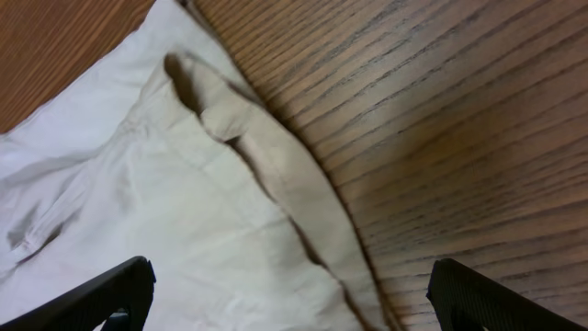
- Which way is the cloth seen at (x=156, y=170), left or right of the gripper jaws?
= left
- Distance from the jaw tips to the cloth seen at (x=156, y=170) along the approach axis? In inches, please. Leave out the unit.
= 4.6
